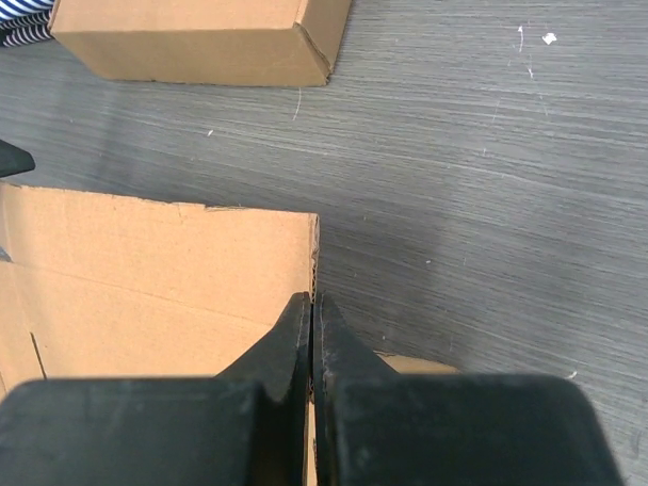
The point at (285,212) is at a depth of 18.2 cm.
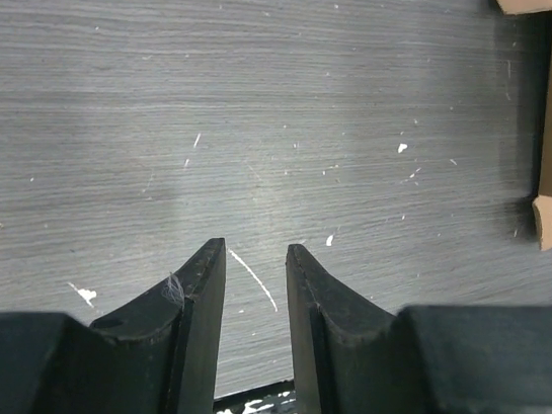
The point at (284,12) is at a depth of 29.2 cm.
